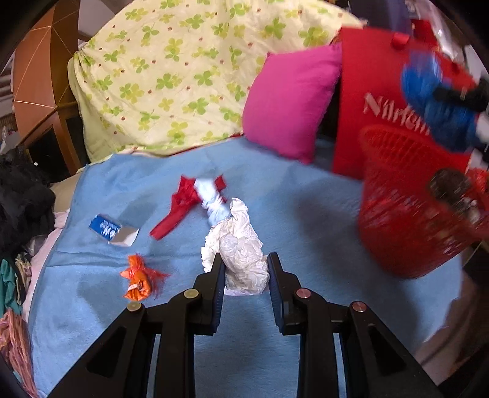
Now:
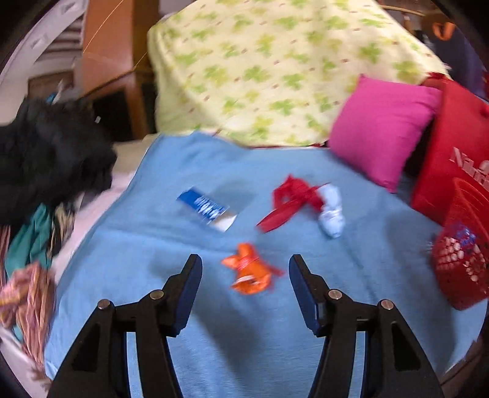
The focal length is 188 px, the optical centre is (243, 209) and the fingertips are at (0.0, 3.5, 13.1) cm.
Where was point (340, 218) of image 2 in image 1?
[222, 209]
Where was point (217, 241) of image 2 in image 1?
[124, 257]
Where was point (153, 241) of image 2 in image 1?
[81, 268]
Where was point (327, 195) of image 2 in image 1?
[201, 190]
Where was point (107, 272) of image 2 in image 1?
[56, 304]
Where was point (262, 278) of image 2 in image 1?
[142, 284]
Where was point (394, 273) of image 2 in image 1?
[304, 252]
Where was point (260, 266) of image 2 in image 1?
[141, 273]
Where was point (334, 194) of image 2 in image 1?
[208, 187]
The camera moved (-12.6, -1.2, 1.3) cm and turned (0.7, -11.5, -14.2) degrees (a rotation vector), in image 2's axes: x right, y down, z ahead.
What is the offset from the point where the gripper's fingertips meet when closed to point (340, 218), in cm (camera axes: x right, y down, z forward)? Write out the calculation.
Match in image 1: (222, 209)
Lens distortion: too large to triangulate
Depth by eye ≈ 26.6 cm
Right of the camera ≈ 15.1 cm
Down from the camera ≈ 1.4 cm
From the fingertips = (right, down, depth) − fingertips = (15.1, 1.4, 26.6) − (0.0, 3.5, 13.1) = (15.1, -2.1, 13.5) cm
Would the fingertips close on that exact spot? no
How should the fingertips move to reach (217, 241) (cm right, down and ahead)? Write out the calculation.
Match in image 1: (124, 257)
Lens distortion: too large to triangulate
Depth by eye ≈ 30.0 cm
Right of the camera ≈ -4.3 cm
Down from the camera ≈ 5.1 cm
From the fingertips = (right, down, depth) − fingertips = (-4.3, 5.1, 30.0) − (0.0, 3.5, 13.1) = (-4.3, 1.6, 16.9) cm
Would the fingertips close on that exact spot? no
